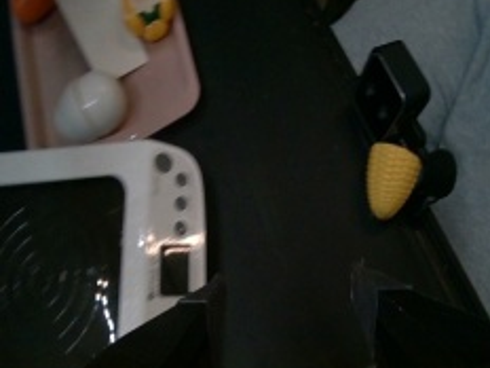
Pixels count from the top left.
- Looking at this photo, what's the depth of the white egg near (x=89, y=104)?
- 266 millimetres
- Looking at this photo, what's the depth of the corn near (x=396, y=178)?
- 241 millimetres
- Looking at this photo, what's the depth of the black clamp-like fitting near (x=396, y=83)?
- 241 millimetres
- Looking at this photo, what's the depth of the pink plate near (x=148, y=92)?
- 298 millimetres
- Looking at this photo, what's the depth of the white tray near (x=64, y=235)?
- 238 millimetres
- Measure how far the pink plate near (x=148, y=92) and the white egg near (x=89, y=104) are from each other.
- 52 millimetres
